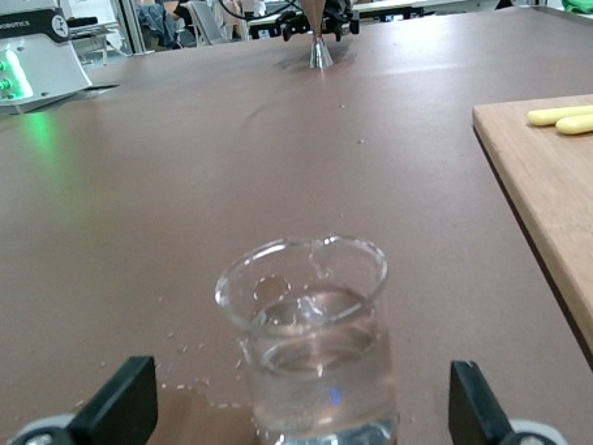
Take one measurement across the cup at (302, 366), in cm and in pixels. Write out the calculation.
Physical span ~ 5.5 cm
Opposite edges: (245, 371), (389, 361)
Span in the image = sqrt((389 - 245)**2 + (371 - 361)**2) = 144 px
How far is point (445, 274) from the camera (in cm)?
24.1
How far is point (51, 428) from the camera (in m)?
0.11
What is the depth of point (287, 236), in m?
0.30
